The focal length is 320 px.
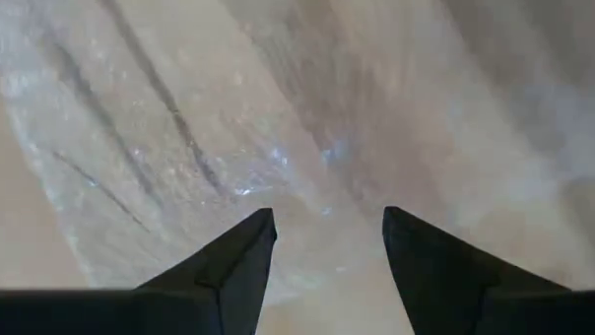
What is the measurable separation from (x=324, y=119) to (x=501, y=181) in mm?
99

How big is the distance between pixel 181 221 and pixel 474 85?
0.164 meters

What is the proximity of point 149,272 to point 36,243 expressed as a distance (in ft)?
0.193

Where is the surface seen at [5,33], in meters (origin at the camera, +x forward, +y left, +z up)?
(0.155, 0.139, 0.064)

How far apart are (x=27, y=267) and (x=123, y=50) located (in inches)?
4.85

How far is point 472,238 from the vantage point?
0.554ft

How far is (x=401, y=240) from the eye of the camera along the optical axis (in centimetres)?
9.0

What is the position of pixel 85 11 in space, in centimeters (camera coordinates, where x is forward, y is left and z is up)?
(15.4, 10.1, 7.4)

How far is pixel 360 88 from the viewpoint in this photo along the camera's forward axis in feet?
0.520

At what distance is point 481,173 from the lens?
0.164 m

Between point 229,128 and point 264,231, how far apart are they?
88mm

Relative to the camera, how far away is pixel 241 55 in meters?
0.156

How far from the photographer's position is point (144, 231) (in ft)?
0.547

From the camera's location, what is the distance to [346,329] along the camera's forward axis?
0.573 ft

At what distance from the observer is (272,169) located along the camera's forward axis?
163mm

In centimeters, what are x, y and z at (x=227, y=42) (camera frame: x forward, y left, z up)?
(15.6, 3.4, 6.0)

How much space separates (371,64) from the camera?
15.7 cm
